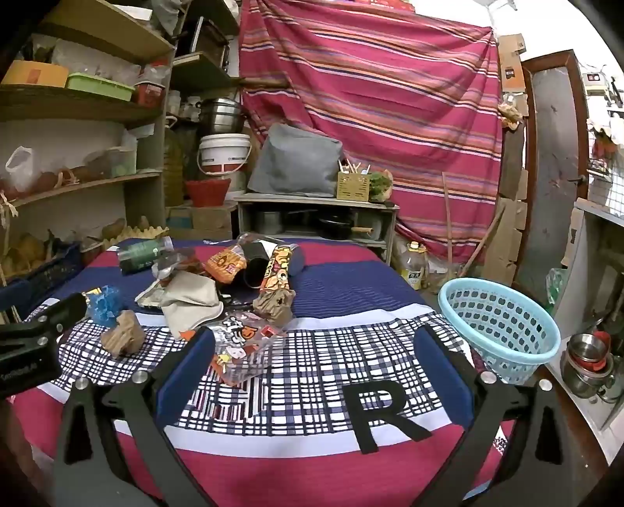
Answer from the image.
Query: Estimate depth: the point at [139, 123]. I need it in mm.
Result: 773 millimeters.
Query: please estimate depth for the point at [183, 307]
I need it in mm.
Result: 275 millimeters.
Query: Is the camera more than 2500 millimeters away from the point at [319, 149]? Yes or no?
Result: No.
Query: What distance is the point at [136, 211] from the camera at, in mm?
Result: 927 millimeters.
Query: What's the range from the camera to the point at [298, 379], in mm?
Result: 213 millimeters.
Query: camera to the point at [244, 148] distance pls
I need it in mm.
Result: 1198 millimeters.
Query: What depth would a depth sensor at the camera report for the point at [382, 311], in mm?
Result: 326 millimeters.
